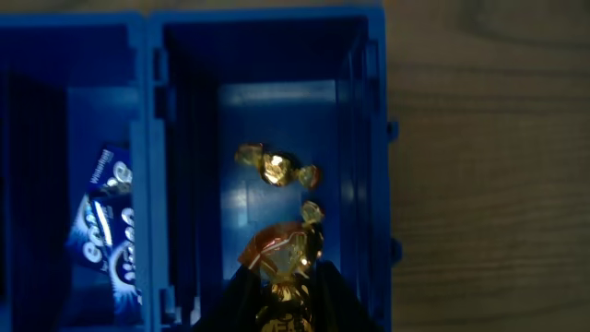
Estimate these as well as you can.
[request] How far does the gold candy near (281, 254) lie from the point of view of this shot? (Unit: centimeters) No need to be exact. Just the number.
[reply] 9
[request] If I'm looking through this camera, how far away is the spot at (279, 70)? (Unit: centimeters) No need to be exact. Just the number.
[reply] 19
[request] Is the spot at (313, 219) less than 29 cm away from where the picture was taken? Write 1 for yes and 0 for no.
[reply] 1
[request] For this image, determine the depth of the spot at (414, 304). (Unit: centimeters) No need to be exact. Just the number.
[reply] 21
[request] More than 42 cm between the camera and the spot at (460, 16)? Write 1 for yes and 0 for no.
[reply] 0
[request] Tell me how far into the scene the spot at (64, 314) sits, measured from the camera. (Unit: centimeters) No need to be exact. Just the number.
[reply] 19
[request] i need the depth for the spot at (102, 138)
(Unit: centimeters) No need to be exact. Just the number.
[reply] 20
